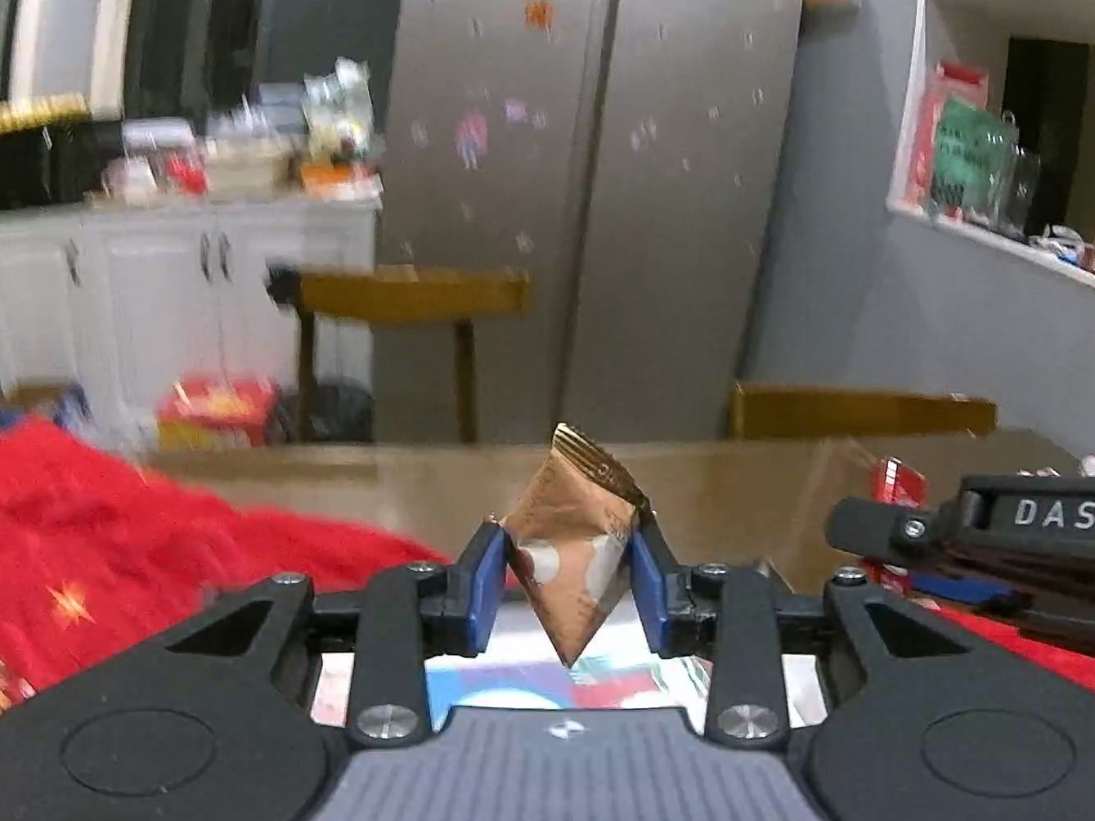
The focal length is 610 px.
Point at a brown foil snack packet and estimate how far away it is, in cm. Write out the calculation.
Pixel: (567, 527)
Edges: (533, 608), (618, 464)
Span in the image = √((618 - 533)² + (608 - 464)²) = 167 px
Actual span ≈ 4.1 cm
Depth = focal length × actual span / span in the image = 610 × 4.1 / 167 = 15.0 cm
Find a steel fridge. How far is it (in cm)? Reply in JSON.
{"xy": [594, 58], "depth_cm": 117.8}
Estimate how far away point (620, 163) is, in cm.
129.8
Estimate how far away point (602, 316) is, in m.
1.448
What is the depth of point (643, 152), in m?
1.298
